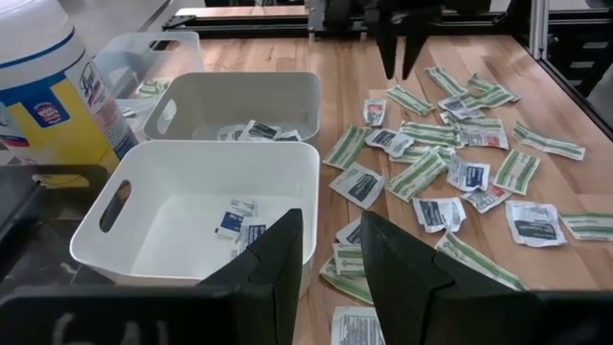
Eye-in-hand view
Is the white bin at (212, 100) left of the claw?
Yes.

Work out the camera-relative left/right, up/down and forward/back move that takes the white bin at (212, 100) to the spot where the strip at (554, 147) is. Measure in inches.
right: 18.2, down: 2.7, back: 1.3

